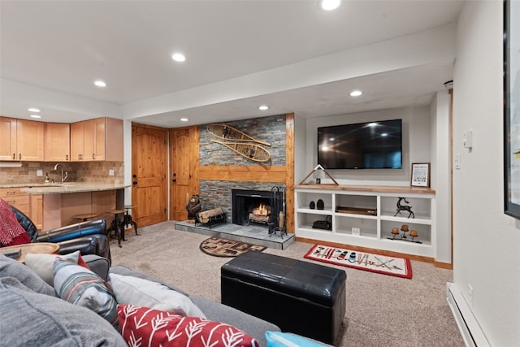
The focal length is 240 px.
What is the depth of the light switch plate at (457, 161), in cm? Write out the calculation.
Endpoints: (457, 153), (457, 170)
Physical size ≈ 14.3 cm
Size in pixels = 170 − 153 = 17 px
Depth = focal length × physical size / size in pixels = 240 × 14.3 / 17 = 201.9 cm
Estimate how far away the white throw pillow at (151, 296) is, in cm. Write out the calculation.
Endpoints: (109, 274), (206, 318)
Physical size ≈ 42.1 cm
Size in pixels = √((206 − 109)² + (318 − 274)²) = 107 px
Depth = focal length × physical size / size in pixels = 240 × 42.1 / 107 = 94.4 cm
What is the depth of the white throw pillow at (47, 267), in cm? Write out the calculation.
Endpoints: (25, 264), (84, 261)
Physical size ≈ 27.9 cm
Size in pixels = √((84 − 25)² + (264 − 261)²) = 59 px
Depth = focal length × physical size / size in pixels = 240 × 27.9 / 59 = 113.5 cm
